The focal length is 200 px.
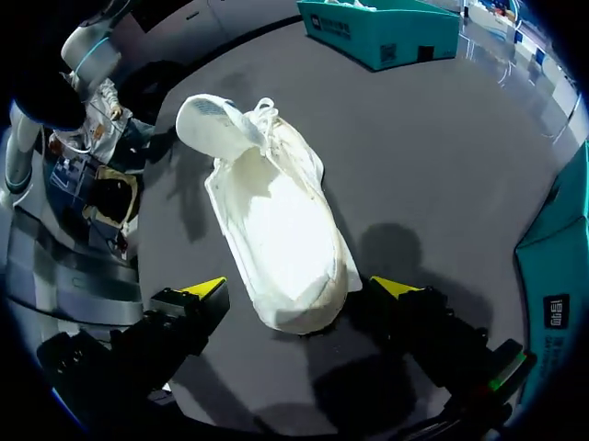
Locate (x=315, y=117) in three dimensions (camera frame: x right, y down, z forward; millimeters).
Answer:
(30, -154, 289)

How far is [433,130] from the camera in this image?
0.721ft

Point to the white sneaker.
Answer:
(275, 216)

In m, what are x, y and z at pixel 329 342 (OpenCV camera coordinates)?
(0.036, 0.143, 0.177)

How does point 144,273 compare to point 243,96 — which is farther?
point 243,96

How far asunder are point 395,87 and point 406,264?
0.30 meters

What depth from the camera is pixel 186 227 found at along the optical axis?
0.957 feet

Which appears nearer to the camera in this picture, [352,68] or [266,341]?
[266,341]

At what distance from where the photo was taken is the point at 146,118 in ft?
5.83

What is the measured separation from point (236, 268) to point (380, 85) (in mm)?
384

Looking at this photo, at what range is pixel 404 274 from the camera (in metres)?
0.18

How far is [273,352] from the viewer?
0.19m

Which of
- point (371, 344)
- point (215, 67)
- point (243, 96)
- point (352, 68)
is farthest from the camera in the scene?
point (215, 67)

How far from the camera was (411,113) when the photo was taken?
0.24 m

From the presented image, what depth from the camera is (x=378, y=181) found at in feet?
0.73

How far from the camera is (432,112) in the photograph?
0.23 metres

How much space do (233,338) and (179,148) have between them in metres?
0.41

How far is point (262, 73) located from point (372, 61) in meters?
0.27
